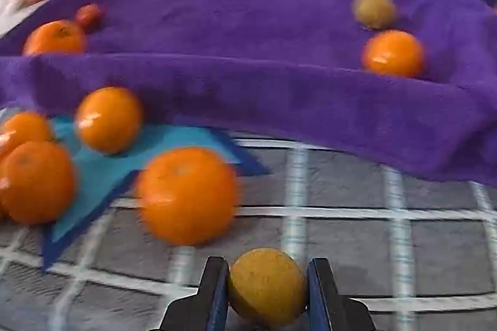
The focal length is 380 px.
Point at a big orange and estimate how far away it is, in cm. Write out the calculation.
Pixel: (187, 191)
Endpoints: (139, 207), (237, 186)
Size in the image = sqrt((237 - 139)^2 + (207 - 186)^2) = 100 px
Real size ≈ 3.8 cm
Depth = focal length * real size / size in the image = 380 * 3.8 / 100 = 14.4 cm
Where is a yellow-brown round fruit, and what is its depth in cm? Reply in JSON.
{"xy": [268, 287], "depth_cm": 10.4}
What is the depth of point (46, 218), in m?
0.150
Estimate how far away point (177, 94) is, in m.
0.181
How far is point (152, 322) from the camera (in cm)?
12.4
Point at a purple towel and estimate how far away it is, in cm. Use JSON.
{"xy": [231, 37], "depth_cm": 24.4}
